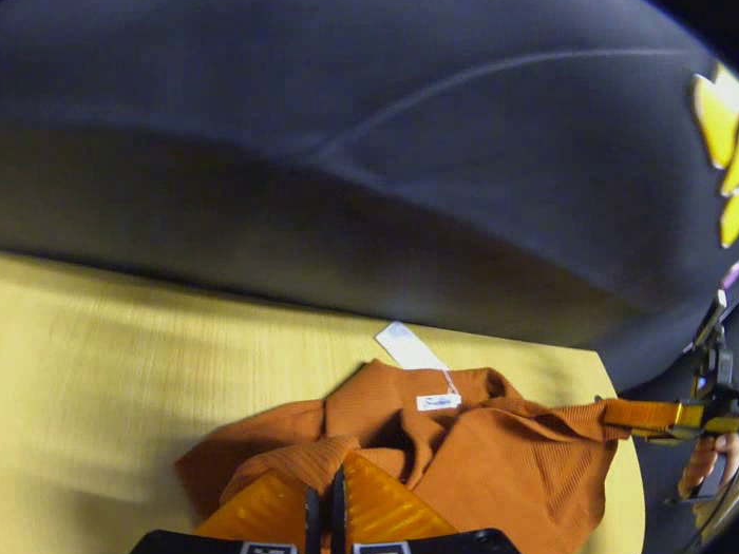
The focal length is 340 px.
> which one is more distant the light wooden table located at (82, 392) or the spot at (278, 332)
The spot at (278, 332).
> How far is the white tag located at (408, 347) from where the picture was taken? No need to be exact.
306 mm.
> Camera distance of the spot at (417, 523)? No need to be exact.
73 mm.
